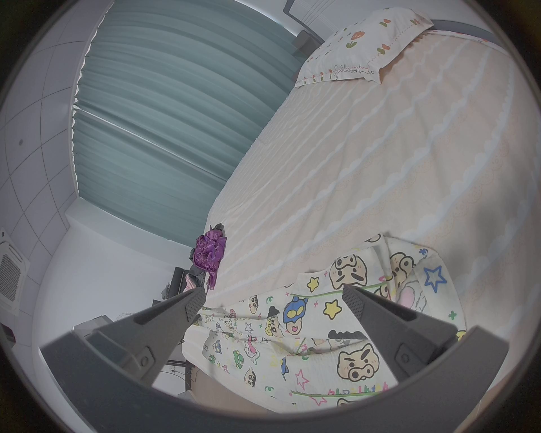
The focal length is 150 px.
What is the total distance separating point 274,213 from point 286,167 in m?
0.161

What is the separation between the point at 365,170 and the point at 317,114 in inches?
12.88

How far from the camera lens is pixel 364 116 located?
0.235 meters

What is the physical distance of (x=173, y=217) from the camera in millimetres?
1976

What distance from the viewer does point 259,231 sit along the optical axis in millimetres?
424

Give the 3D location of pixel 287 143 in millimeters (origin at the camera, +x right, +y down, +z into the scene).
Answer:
(66, -277, 512)

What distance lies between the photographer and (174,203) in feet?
5.951

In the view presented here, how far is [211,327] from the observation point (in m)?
0.374

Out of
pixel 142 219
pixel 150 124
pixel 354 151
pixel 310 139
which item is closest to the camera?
pixel 354 151

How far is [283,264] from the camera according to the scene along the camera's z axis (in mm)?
289

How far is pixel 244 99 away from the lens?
3.652 feet

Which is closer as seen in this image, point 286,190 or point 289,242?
point 289,242

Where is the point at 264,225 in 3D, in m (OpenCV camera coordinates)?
(-0.015, 0.025, 0.411)

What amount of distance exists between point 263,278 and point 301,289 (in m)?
0.140

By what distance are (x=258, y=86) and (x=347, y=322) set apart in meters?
1.596

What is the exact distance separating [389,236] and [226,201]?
3.344 ft

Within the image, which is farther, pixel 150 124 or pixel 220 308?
pixel 150 124

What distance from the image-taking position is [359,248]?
15.5cm

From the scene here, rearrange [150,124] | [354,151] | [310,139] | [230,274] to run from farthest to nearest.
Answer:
[150,124], [230,274], [310,139], [354,151]

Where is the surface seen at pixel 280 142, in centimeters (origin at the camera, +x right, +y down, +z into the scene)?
(4.5, -32.0, 58.7)

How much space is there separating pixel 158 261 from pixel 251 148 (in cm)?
238.6

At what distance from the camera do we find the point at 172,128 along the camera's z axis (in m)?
1.184

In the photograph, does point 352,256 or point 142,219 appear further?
point 142,219
